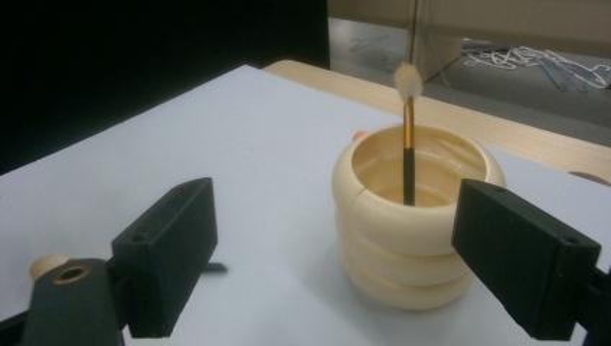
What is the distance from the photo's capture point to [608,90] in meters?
1.541

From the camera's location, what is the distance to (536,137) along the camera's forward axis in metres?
0.376

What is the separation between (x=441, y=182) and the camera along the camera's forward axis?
9.28 inches

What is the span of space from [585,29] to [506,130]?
3.744 feet

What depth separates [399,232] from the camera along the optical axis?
0.558 feet

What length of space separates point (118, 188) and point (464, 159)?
1.197 ft

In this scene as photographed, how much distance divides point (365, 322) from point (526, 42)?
148.2 centimetres

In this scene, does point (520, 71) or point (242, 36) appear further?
point (520, 71)

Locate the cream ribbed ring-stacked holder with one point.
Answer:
(407, 216)

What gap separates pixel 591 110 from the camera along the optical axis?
56.23 inches

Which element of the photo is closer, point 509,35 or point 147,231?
point 147,231

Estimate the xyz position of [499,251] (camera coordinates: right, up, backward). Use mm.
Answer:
(50, -20, -81)

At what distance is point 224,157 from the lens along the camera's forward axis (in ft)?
1.282

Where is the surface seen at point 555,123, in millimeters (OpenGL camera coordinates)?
(1117, 222, -1384)

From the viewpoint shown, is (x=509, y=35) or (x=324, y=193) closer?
(x=324, y=193)

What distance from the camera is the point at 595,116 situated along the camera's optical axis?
54.91 inches

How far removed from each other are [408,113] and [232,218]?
0.195 meters

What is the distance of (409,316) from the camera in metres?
0.222
